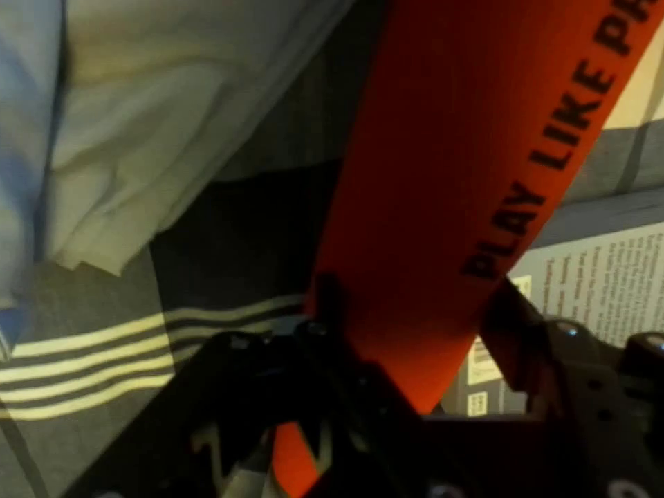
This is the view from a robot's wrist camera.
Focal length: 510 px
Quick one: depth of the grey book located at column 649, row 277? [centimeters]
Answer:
around 24.5 centimeters
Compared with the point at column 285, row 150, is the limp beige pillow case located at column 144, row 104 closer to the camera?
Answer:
yep
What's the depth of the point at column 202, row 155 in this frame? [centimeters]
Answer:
around 17.8 centimeters
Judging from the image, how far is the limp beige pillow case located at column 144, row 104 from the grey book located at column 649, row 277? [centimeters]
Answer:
around 23.3 centimeters
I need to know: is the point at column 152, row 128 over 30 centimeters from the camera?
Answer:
nope
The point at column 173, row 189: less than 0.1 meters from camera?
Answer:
nope
